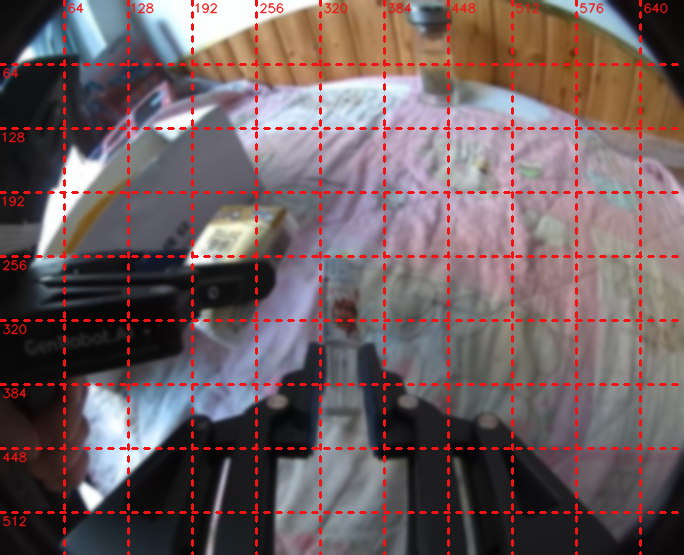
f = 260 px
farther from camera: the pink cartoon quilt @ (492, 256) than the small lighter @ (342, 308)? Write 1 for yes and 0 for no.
1
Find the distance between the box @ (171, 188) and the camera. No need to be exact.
about 0.20m
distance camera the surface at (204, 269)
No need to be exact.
about 0.10m
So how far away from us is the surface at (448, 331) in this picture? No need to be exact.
about 0.17m
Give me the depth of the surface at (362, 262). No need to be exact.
about 0.21m
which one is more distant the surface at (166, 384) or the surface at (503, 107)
the surface at (503, 107)
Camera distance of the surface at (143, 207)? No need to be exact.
about 0.18m
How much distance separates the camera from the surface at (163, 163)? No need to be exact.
about 0.18m
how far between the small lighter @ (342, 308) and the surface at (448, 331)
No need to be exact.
about 0.08m
